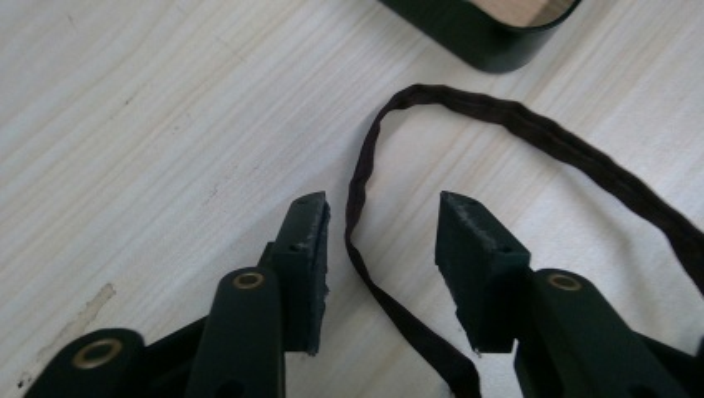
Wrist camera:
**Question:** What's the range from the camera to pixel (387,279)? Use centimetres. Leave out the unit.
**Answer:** 13.7

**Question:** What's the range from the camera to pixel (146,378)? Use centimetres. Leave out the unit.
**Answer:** 5.9

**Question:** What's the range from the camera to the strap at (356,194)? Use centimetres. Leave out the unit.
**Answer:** 14.1

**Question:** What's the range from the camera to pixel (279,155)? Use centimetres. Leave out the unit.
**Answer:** 14.7

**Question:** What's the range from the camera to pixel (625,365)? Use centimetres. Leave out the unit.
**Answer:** 4.9

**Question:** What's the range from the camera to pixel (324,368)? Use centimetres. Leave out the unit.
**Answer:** 13.3

